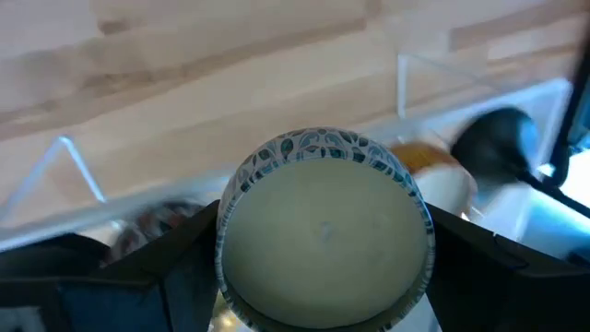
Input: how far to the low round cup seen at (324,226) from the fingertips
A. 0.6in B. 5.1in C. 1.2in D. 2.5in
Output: A. 0.6in
